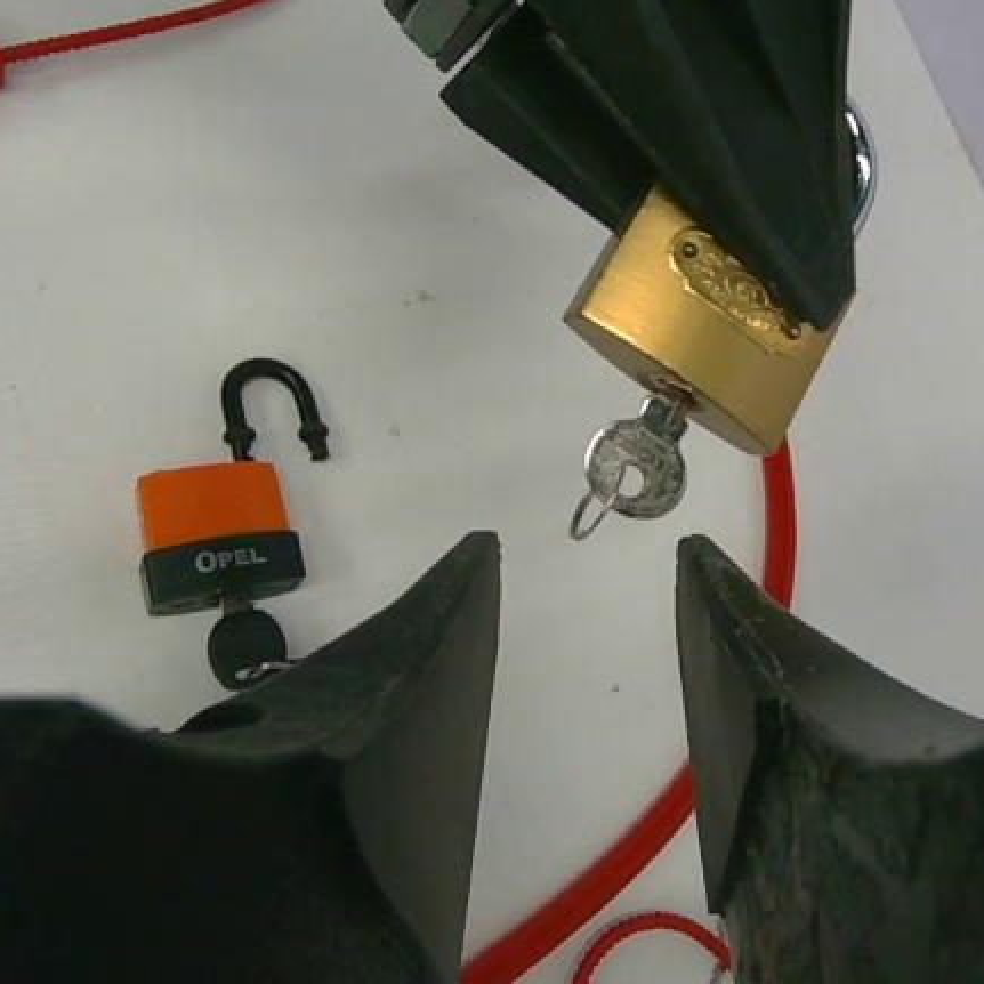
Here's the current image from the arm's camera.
1. gripper stays still: does the brass lock need to go right to line up with it? Yes or no?
No.
2. To get the brass lock to the key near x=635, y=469, which way does it have to go in the frame: down or up?
Down.
